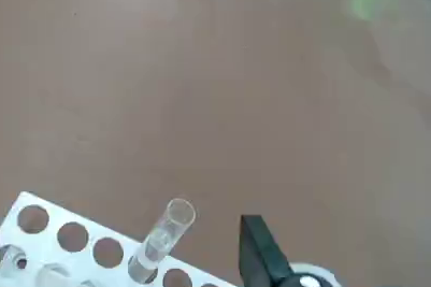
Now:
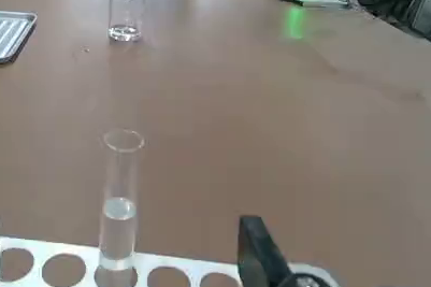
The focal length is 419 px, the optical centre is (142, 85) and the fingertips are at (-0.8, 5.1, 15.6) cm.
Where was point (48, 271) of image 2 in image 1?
[97, 249]
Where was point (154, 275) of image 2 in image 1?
[169, 274]
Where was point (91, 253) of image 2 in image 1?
[130, 244]
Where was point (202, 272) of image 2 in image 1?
[203, 282]
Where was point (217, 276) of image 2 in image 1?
out of view
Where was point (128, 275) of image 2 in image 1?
[152, 272]
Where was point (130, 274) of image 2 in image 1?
[153, 271]
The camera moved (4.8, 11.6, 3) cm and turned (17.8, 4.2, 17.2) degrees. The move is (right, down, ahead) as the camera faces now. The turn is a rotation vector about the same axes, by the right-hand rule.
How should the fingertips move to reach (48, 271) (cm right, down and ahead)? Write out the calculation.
In image 1: (97, 249)
Lens distortion: small
Corrected for the turn = (97, 249) rotated by (-17.8, -4.2, -17.2) degrees = (137, 440)
Shift in y = 440 − 271 = 169 px
Pixels from centre = 440 − 85 = 355 px
Depth = (focal length × move down − pixels from centre × move ahead) ÷ shift = (419 × 11.6 − 355 × 3) ÷ 169 = (4860.4 − 1065) ÷ 169 = 3795.4 ÷ 169 = 22.5 cm
Right of the camera = (x − centre x) × depth ÷ focal length = (48 − 142) × 22.5 ÷ 419 = -5.0 cm
Down from the camera = (y − centre y) × depth ÷ focal length = (271 − 85) × 22.5 ÷ 419 = 10.0 cm
Offset = (right, down, depth) − fingertips = (-5.0, 10.0, 22.5) − (-0.8, 5.1, 15.6) = (-4.2, 4.9, 6.9) cm
Would closing now pinch that exact spot? no
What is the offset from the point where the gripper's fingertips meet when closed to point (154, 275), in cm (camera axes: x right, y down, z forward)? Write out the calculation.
In image 1: (169, 274)
Lens distortion: small
Corrected for the turn = (169, 274) rotated by (-17.8, -4.2, -17.2) degrees = (229, 442)
Shift in y = 442 − 275 = 167 px
Pixels from centre = 442 − 85 = 357 px
Depth = (focal length × move down − pixels from centre × move ahead) ÷ shift = (419 × 11.6 − 357 × 3) ÷ 167 = (4860.4 − 1071) ÷ 167 = 3789.4 ÷ 167 = 22.7 cm
Right of the camera = (x − centre x) × depth ÷ focal length = (154 − 142) × 22.7 ÷ 419 = 0.7 cm
Down from the camera = (y − centre y) × depth ÷ focal length = (275 − 85) × 22.7 ÷ 419 = 10.3 cm
Offset = (right, down, depth) − fingertips = (0.7, 10.3, 22.7) − (-0.8, 5.1, 15.6) = (1.5, 5.2, 7.1) cm
Would closing now pinch that exact spot? no
